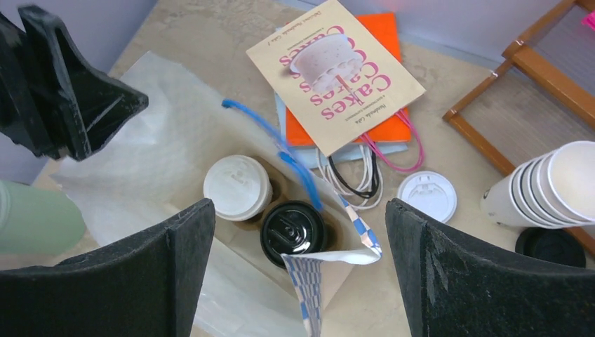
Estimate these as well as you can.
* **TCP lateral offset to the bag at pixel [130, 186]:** Left by 7.6 inches
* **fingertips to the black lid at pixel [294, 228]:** 9.6 inches
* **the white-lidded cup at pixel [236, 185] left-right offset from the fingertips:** Left by 3.4 inches
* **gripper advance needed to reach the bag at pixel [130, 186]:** 4.7 inches
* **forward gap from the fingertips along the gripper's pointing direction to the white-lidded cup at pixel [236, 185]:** 6.1 inches
